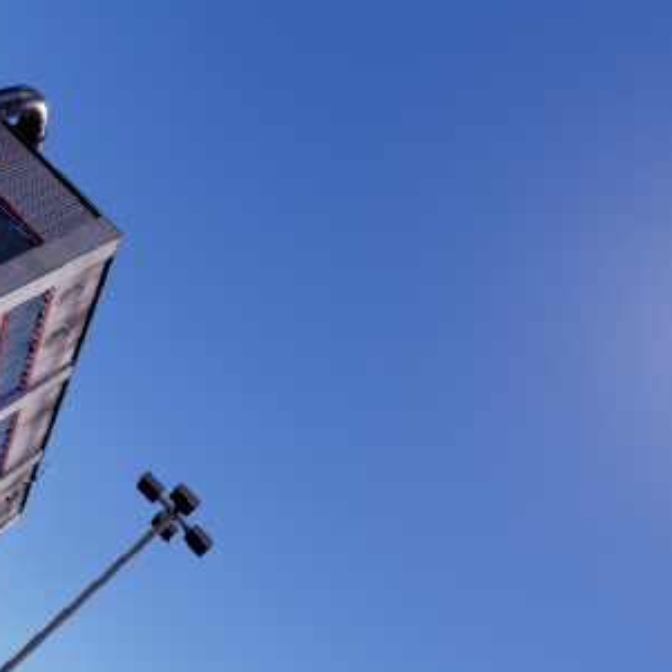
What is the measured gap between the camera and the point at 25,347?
2363 cm

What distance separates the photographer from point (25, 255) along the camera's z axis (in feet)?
65.8

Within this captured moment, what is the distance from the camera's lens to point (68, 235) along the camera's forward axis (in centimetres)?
2125

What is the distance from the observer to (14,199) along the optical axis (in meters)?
21.2

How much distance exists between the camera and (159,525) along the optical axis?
58.4 feet

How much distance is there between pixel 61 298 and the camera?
74.2 ft

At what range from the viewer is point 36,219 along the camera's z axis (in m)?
21.2

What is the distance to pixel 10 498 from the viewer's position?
114 ft

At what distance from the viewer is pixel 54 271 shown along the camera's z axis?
803 inches
